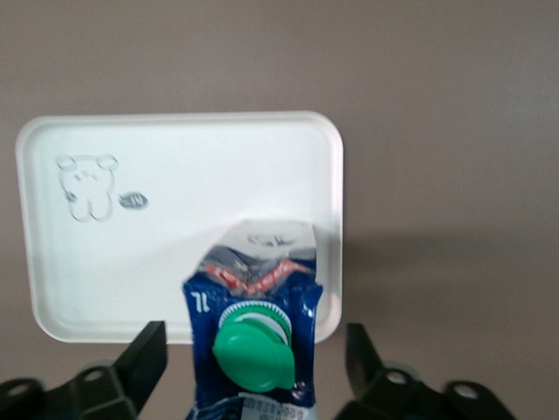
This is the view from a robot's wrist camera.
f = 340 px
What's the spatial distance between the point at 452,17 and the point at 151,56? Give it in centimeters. Around 27.8 centimeters.
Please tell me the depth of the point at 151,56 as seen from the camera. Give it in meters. Around 0.315 meters.
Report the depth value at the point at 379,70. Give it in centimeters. Around 31.0 centimeters.
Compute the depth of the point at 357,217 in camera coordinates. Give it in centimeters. Around 32.5 centimeters.
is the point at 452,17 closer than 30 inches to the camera Yep.
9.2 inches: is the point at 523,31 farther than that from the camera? Yep.
